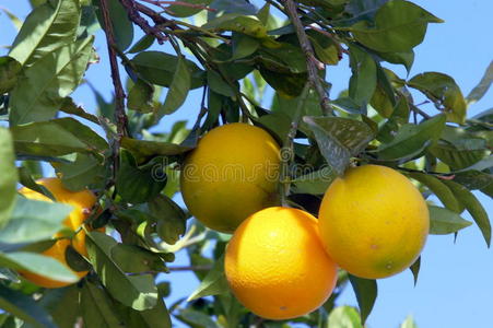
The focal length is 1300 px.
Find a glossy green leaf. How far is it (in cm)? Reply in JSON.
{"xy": [56, 138], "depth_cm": 89.9}
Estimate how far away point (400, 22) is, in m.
0.98
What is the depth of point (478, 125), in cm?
105.8
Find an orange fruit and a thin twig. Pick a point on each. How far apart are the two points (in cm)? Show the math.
Orange fruit: pixel (279, 264), depth: about 86.1 cm
Thin twig: pixel (290, 148), depth: about 91.3 cm
Offset in the image plane: about 7.8 cm
Depth offset = 91.3 - 86.1 = 5.2 cm
Total distance = sqrt(offset in the image plane^2 + depth offset^2) = sqrt(7.8^2 + 5.2^2) = 9.4 cm
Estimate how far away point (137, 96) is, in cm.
109.1
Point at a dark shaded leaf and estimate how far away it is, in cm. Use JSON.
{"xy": [364, 294], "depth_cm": 98.1}
